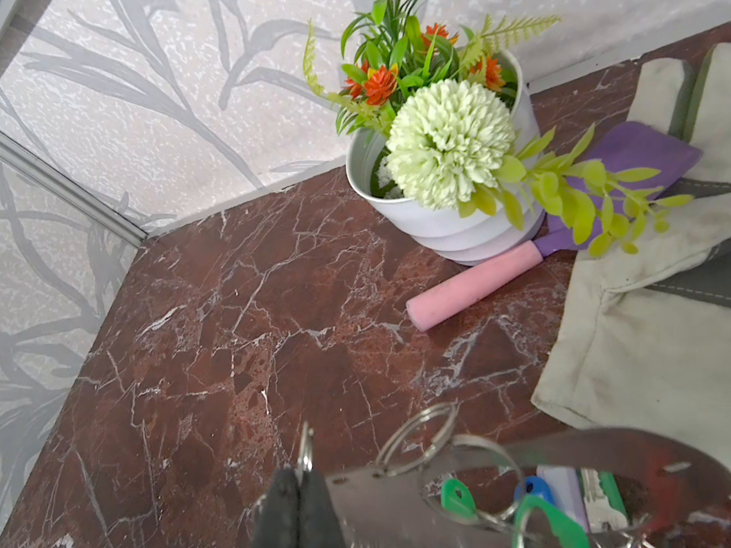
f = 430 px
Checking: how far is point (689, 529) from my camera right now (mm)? I'd estimate 244 mm.
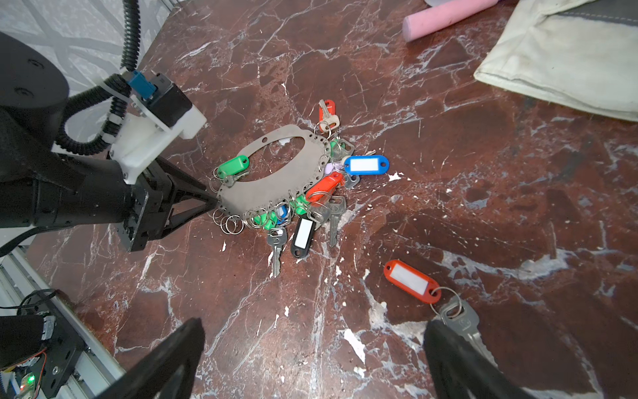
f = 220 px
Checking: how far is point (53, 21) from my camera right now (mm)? I'd estimate 510 mm.
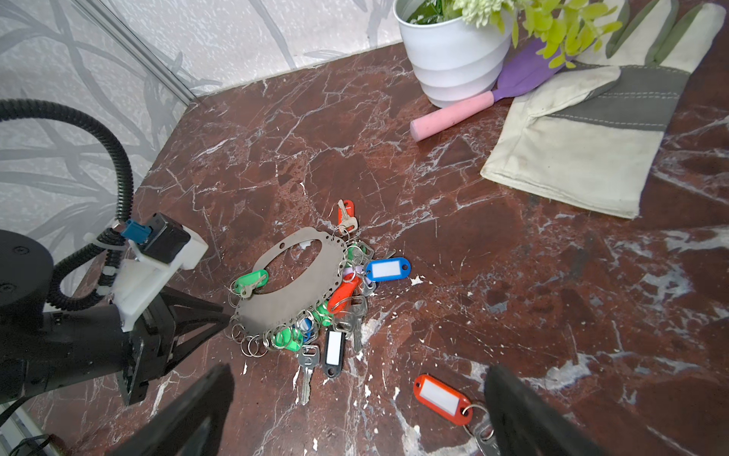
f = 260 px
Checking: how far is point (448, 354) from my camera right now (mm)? I'd estimate 232 mm.
